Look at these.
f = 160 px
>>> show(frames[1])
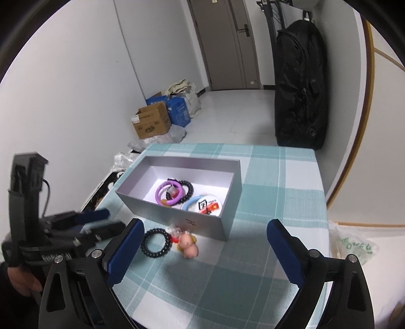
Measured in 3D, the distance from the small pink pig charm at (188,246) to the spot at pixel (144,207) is 0.09 m.
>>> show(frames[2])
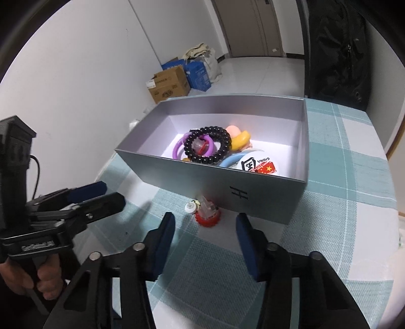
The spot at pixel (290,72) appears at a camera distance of 1.19 m.
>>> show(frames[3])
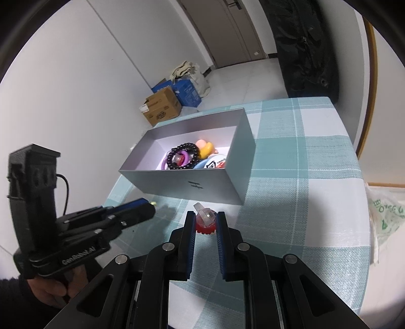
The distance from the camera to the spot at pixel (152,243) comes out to 0.18 m.
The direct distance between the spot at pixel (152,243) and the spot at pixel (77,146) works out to 1.00 m.
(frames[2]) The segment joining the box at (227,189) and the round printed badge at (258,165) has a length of 0.05 m.
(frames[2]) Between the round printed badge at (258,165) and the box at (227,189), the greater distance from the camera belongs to the round printed badge.
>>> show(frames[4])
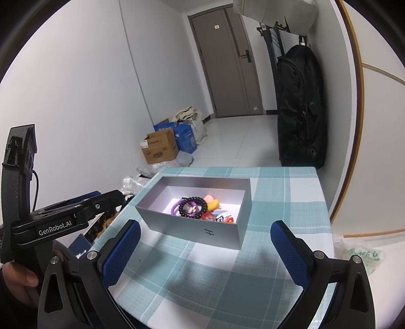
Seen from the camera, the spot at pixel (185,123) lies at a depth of 1.52 m.
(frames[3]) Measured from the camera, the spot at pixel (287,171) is 0.16 m away.
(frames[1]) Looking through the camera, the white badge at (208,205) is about 0.23 m away.
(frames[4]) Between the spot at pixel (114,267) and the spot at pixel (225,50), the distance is 2.66 m.
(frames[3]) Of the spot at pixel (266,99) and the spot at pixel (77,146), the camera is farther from the spot at pixel (266,99).
